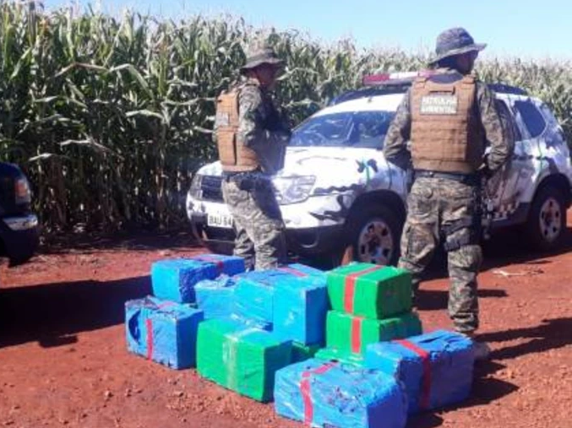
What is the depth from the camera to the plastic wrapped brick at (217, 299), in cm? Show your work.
Edge pixels: (221, 275), (221, 317)
Real span parallel to the image plane ~ 26.0 cm
Span in pixels = 317 - 275 = 42 px
Focal length ~ 860 px
Depth = focal length * real span / span in pixels = 860 * 26.0 / 42 = 532.4 cm
